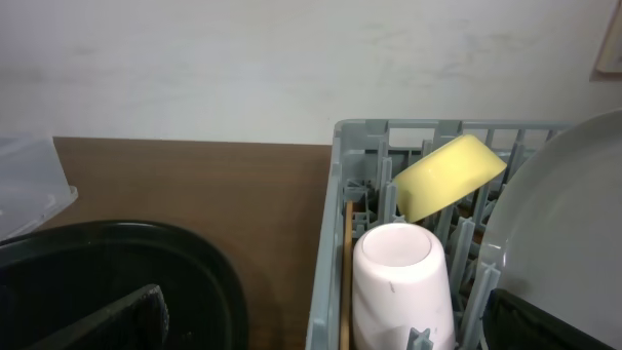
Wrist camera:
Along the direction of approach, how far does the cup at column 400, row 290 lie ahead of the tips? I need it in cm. 8.3 cm
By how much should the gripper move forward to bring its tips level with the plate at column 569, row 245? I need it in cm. 11.7 cm
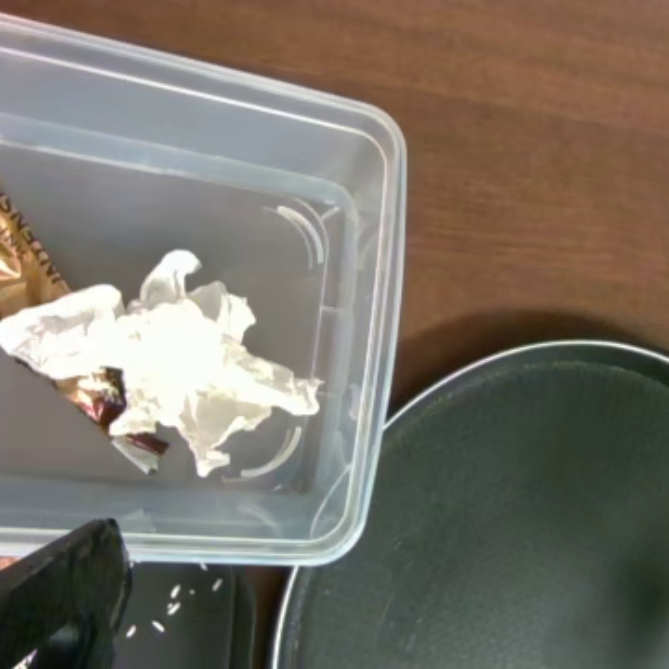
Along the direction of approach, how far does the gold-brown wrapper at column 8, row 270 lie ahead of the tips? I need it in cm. 19.4 cm
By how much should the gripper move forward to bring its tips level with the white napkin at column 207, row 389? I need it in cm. 16.9 cm
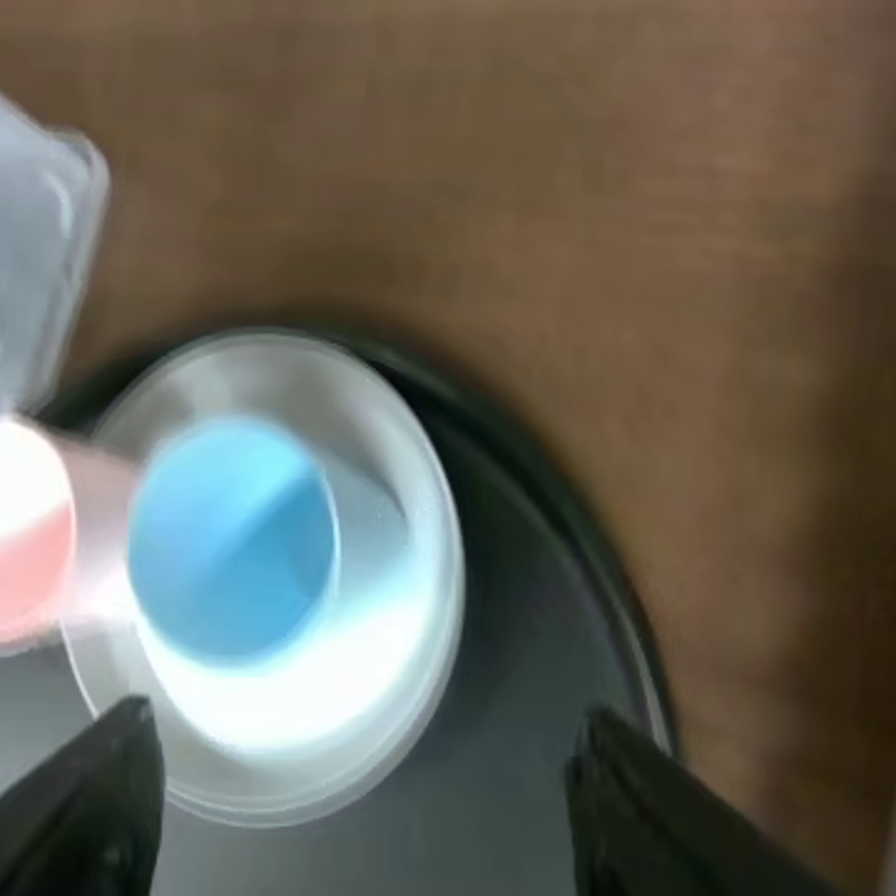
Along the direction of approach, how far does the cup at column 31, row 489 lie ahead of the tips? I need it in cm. 19.4 cm
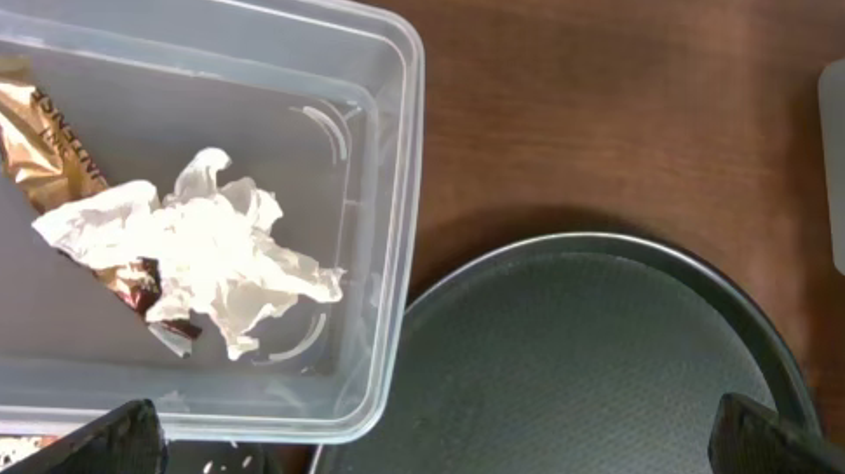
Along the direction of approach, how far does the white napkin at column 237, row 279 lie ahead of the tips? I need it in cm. 16.9 cm
